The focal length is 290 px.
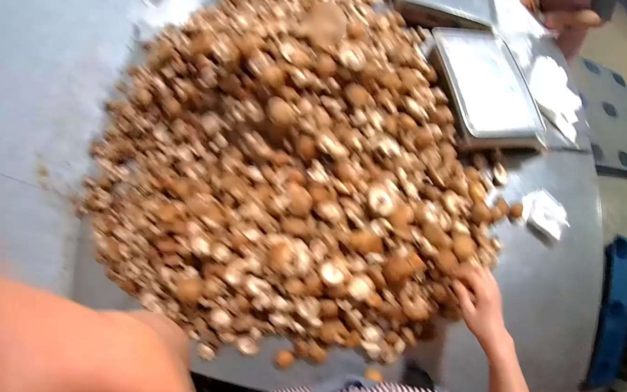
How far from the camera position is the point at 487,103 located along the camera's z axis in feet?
1.943

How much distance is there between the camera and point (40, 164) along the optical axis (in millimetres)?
629

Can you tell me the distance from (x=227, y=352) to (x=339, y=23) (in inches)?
34.65

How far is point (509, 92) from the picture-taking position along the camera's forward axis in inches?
23.11

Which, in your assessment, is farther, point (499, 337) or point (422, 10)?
point (422, 10)

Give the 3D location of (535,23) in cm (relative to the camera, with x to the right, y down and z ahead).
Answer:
(83.9, -66.6, 69.6)

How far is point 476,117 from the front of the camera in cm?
58.6

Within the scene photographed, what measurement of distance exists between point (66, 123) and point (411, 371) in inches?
51.20

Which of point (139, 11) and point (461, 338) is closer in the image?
point (461, 338)

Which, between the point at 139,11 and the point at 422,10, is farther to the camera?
the point at 139,11

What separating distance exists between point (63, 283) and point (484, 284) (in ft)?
4.072

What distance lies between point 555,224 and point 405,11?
0.737 meters

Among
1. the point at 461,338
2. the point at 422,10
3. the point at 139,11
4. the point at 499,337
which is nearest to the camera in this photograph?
the point at 499,337

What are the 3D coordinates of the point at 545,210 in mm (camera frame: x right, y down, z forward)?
(591, 22, 561)

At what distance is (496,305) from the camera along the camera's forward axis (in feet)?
1.239

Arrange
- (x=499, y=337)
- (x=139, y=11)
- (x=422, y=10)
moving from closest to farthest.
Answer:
(x=499, y=337) → (x=422, y=10) → (x=139, y=11)

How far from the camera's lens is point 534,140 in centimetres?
60.9

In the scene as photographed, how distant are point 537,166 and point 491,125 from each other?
22.4 cm

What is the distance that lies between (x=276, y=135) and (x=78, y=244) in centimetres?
83.0

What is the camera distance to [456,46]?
0.627 meters

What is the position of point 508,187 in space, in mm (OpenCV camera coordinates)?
(512, -31, 634)

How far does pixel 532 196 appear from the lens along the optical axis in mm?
591

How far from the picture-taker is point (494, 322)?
0.359 meters
